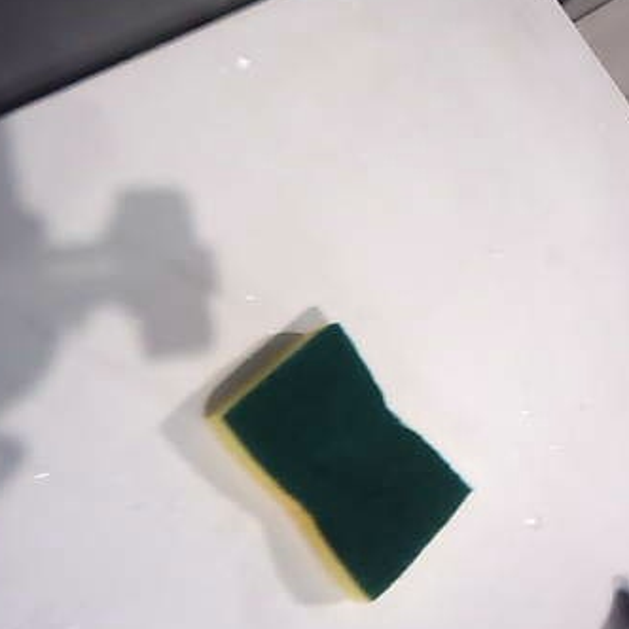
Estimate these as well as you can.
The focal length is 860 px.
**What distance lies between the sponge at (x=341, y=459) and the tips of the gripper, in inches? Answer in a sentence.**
From the end effector fingertips to the sponge at (x=341, y=459) it is 11.3 in.

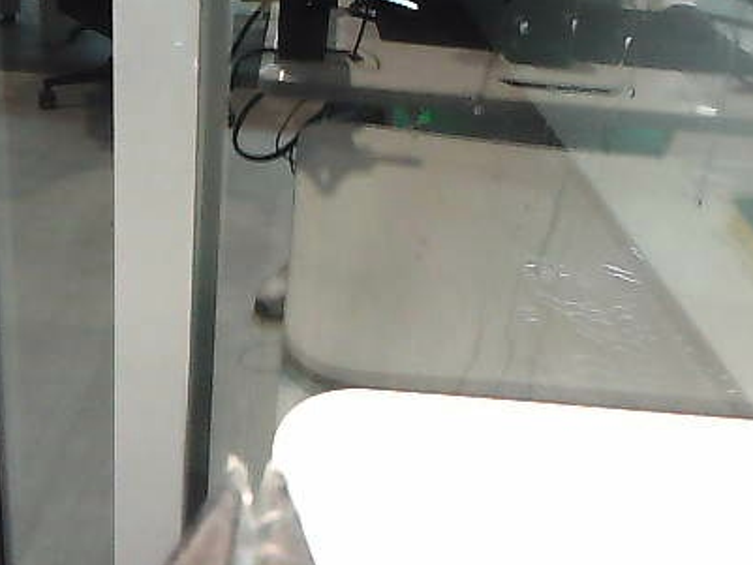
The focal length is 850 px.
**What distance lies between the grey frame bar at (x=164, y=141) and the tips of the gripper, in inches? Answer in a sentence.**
From the end effector fingertips to the grey frame bar at (x=164, y=141) it is 11.3 in.

